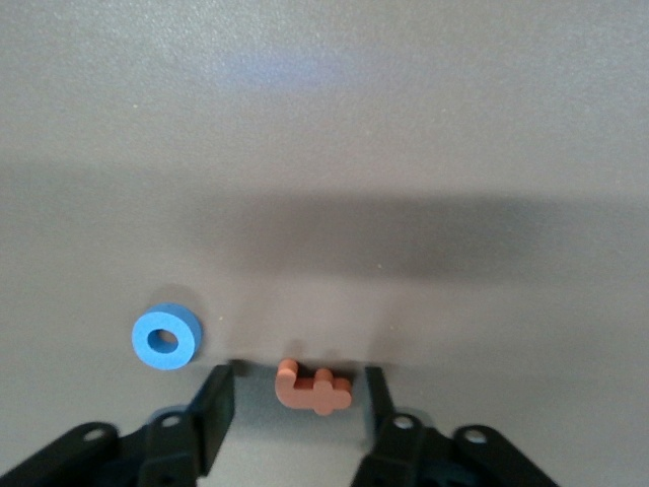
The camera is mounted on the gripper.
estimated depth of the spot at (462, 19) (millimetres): 122
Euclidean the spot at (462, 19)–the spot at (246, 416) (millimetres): 168
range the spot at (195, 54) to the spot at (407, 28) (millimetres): 68
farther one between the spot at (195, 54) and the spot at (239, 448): spot at (239, 448)
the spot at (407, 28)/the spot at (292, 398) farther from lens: spot at (292, 398)
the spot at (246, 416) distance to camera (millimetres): 165
